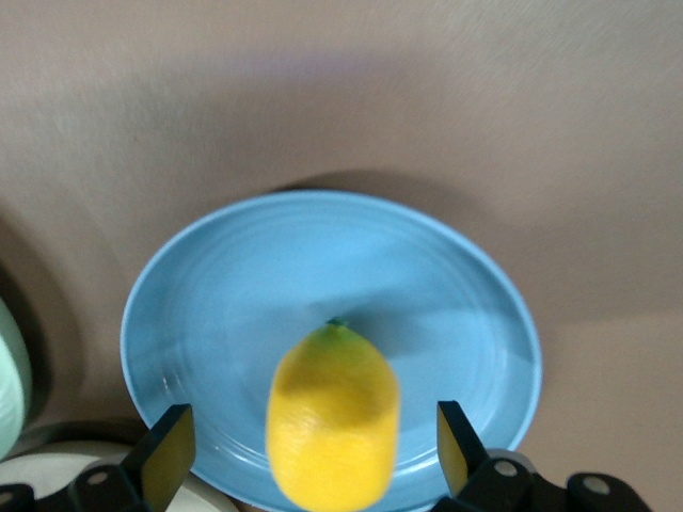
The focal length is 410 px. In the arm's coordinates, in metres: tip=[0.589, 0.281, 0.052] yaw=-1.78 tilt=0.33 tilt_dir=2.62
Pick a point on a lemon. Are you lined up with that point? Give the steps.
Lemon: at (335, 397)
Spot straight below the gripper: (317, 406)
Gap right in the picture ≈ 0.008 m
Gap up in the picture ≈ 0.003 m
Picture right, in the arm's axes = (cos(yaw), sin(yaw)) = (cos(-1.78), sin(-1.78)) = (-0.208, -0.978)
Picture up, in the arm's axes = (-sin(yaw), cos(yaw)) = (0.978, -0.208)
Move = gap right · picture right + gap up · picture up = 0.008 · (-0.208, -0.978) + 0.003 · (0.978, -0.208) = (0.001, -0.008) m
Goal = tip + move = (0.589, 0.281) + (0.001, -0.008) = (0.590, 0.273) m
Length of the move = √(0.001² + (-0.008)²) = 0.008 m
Lined up (within 0.02 m)? 0.008 < 0.02, so yes
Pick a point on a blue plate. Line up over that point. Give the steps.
Blue plate: at (271, 266)
Spot straight below the gripper: (317, 406)
Gap right in the picture ≈ -0.027 m
Gap up in the picture ≈ 0.037 m
Picture right, in the arm's axes = (cos(yaw), sin(yaw)) = (cos(-1.78), sin(-1.78)) = (-0.208, -0.978)
Picture up, in the arm's axes = (-sin(yaw), cos(yaw)) = (0.978, -0.208)
Move = gap right · picture right + gap up · picture up = -0.027 · (-0.208, -0.978) + 0.037 · (0.978, -0.208) = (0.042, 0.019) m
Goal = tip + move = (0.589, 0.281) + (0.042, 0.019) = (0.631, 0.300) m
Length of the move = √(0.042² + 0.019²) = 0.046 m
Lined up before moving (within 0.02 m)? 0.046 ≥ 0.02, so no
